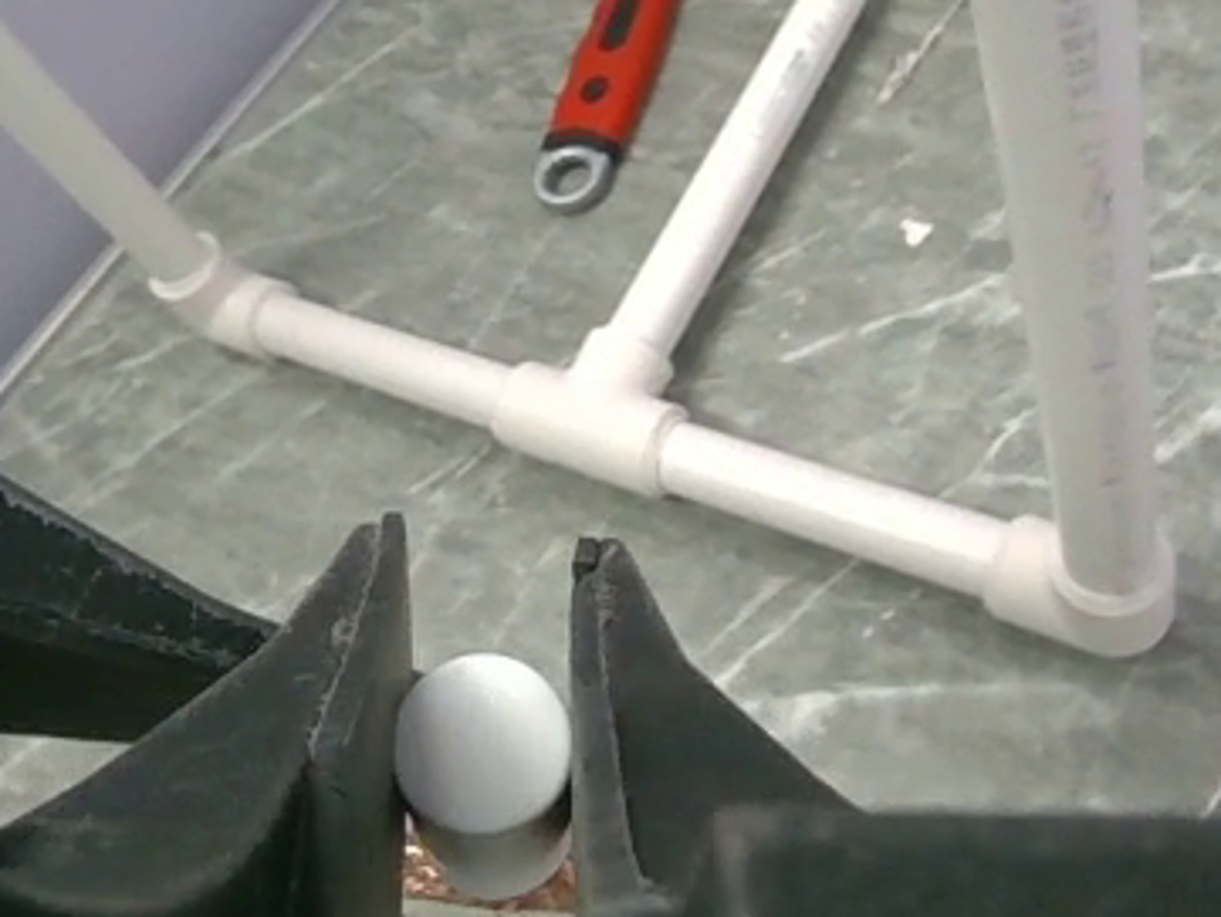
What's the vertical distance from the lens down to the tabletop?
450 mm.
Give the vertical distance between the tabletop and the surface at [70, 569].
339 mm.
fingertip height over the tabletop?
325 mm.
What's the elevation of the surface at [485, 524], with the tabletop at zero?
0 mm.
